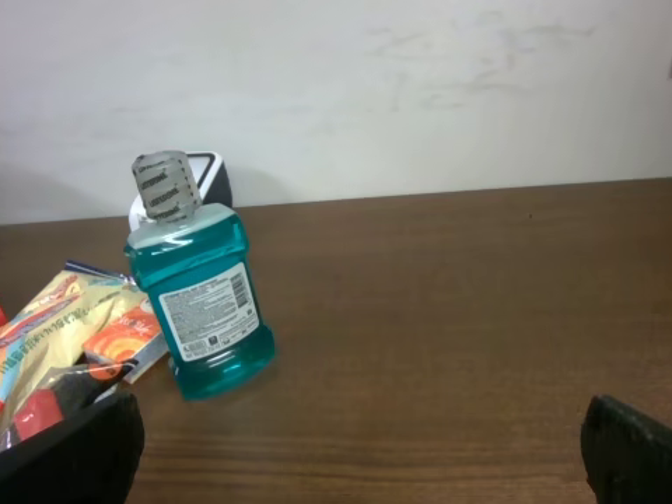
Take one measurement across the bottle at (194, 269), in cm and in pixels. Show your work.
Actual span ≈ 6.7 cm
Edges: (140, 288), (245, 253)
Span in the image = sqrt((245 - 140)^2 + (288 - 253)^2) = 111 px
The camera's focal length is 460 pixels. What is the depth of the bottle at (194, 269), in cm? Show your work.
Depth = focal length * actual span / span in the image = 460 * 6.7 / 111 = 27.8 cm
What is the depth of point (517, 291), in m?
0.41
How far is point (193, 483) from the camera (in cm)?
27.5
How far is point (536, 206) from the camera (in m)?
0.56
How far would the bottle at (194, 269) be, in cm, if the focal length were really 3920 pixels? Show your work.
Depth = focal length * actual span / span in the image = 3920 * 6.7 / 111 = 236.6 cm
